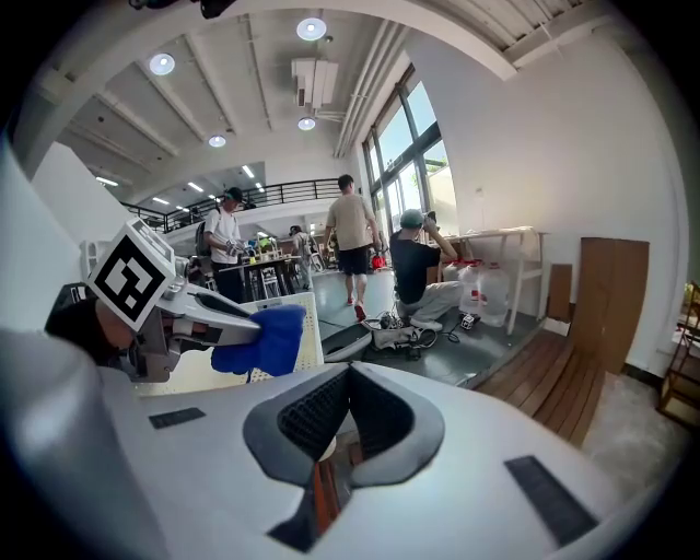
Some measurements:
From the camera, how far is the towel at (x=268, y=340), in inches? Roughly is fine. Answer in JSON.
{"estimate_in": 7}

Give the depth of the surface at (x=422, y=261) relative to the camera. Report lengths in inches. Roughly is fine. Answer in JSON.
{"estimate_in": 45}

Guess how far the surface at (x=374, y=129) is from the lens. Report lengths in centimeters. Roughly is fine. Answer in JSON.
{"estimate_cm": 367}

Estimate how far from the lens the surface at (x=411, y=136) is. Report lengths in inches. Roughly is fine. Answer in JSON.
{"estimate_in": 97}

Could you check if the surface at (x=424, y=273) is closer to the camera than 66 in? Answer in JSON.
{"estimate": true}

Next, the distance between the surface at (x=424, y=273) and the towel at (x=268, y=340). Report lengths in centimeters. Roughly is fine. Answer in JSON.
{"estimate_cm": 121}

